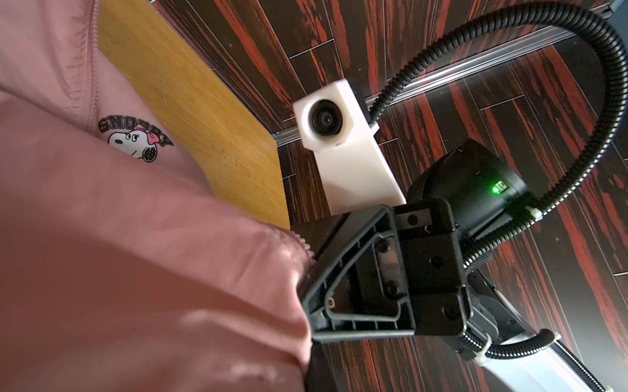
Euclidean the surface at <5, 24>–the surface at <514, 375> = 48 cm.
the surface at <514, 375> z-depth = 24 cm.
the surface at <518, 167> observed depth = 71 cm.
